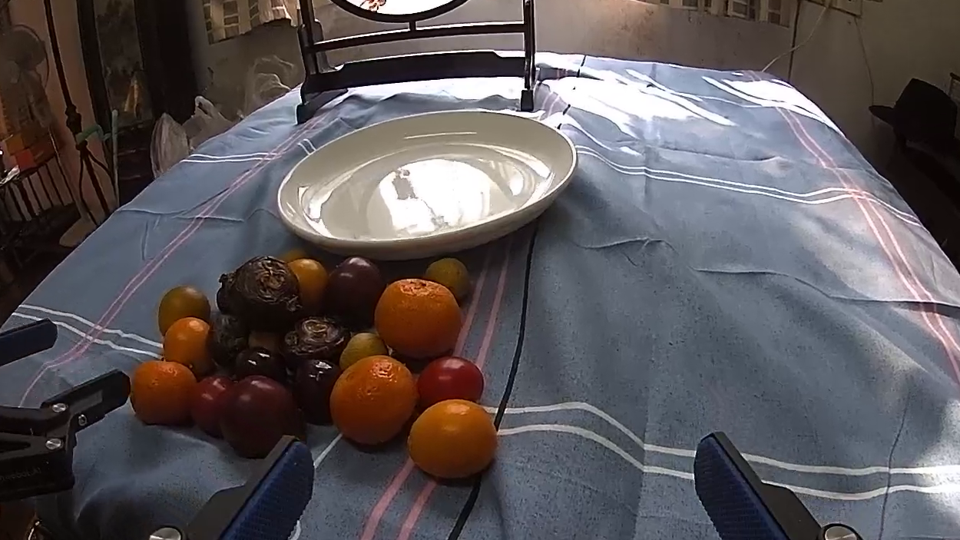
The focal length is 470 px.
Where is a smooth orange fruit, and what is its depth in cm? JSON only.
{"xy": [415, 311], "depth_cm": 23.7}
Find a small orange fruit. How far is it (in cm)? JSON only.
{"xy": [185, 346], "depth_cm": 23.4}
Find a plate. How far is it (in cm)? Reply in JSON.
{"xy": [436, 183], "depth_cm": 41.0}
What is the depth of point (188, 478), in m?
0.169
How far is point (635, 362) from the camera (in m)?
0.245
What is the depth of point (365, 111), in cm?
59.6
